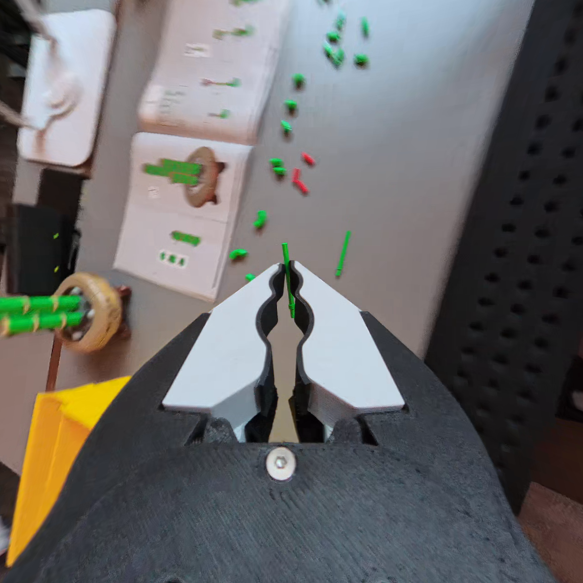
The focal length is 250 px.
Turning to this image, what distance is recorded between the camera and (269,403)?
0.294 m

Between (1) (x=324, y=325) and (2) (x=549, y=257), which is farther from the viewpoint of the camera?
(2) (x=549, y=257)

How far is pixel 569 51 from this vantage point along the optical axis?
0.198 meters

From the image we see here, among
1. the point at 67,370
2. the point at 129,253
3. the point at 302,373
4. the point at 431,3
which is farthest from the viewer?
the point at 67,370

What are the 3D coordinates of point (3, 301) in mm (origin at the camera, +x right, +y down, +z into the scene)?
(-285, 10, 248)

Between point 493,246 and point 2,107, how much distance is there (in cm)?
60.1

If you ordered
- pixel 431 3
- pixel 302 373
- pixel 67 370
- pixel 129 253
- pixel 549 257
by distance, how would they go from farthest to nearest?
pixel 67 370 → pixel 129 253 → pixel 431 3 → pixel 549 257 → pixel 302 373

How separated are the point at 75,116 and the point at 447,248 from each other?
21.52 inches

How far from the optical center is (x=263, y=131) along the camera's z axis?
0.968ft

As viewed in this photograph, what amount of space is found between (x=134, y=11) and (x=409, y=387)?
0.563 metres

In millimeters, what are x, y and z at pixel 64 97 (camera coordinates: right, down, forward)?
(-344, -294, 375)

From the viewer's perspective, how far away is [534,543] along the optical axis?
0.841m

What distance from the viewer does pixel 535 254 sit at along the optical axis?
0.206 metres

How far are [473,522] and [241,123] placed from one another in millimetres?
361

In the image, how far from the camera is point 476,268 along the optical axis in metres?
0.219

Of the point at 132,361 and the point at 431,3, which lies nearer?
the point at 431,3

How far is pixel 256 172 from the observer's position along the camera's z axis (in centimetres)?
29.8

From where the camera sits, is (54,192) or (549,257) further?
(54,192)

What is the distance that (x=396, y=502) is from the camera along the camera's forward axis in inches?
1.79

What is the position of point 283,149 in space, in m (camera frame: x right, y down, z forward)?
(-0.009, -0.164, 0.288)

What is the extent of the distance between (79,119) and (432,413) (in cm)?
55.8

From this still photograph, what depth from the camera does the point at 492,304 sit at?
215mm

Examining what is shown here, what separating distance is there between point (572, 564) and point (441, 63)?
142.2 cm
